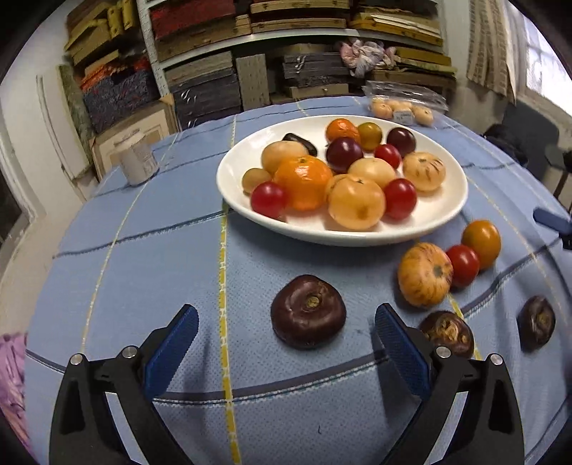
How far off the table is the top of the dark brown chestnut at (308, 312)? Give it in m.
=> 0.023
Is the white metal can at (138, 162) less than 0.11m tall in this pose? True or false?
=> true
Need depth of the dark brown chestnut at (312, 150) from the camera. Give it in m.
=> 0.221
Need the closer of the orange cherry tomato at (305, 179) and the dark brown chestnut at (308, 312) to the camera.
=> dark brown chestnut
